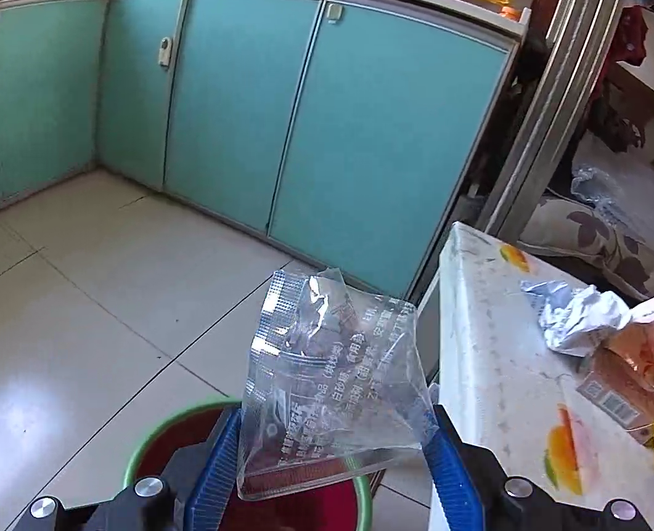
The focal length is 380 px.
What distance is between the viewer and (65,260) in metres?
0.829

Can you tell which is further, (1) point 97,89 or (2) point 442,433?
(1) point 97,89

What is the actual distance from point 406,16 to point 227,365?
80.6cm

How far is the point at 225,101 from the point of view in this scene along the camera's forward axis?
3.003 feet

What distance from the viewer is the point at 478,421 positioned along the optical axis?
18.4 cm

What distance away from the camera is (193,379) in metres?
0.668

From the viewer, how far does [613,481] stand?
16.3 centimetres

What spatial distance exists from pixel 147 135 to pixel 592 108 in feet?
4.542

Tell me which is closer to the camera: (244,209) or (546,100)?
(546,100)

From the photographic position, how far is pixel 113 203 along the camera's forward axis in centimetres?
109.5

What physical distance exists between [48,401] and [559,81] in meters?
0.976

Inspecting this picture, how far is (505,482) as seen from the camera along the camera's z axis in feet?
0.228

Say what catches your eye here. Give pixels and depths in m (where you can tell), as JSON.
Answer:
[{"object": "clear plastic wrapper", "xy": [331, 392]}, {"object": "green-rimmed bin", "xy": [361, 514], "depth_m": 0.299}]

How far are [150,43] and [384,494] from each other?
1305 mm

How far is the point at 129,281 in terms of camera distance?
835 mm

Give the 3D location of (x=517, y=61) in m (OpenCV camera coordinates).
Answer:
(0.368, -0.423, 0.607)

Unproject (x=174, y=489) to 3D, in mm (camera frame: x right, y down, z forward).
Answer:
(-34, 48, 67)

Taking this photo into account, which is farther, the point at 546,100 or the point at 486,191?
the point at 486,191
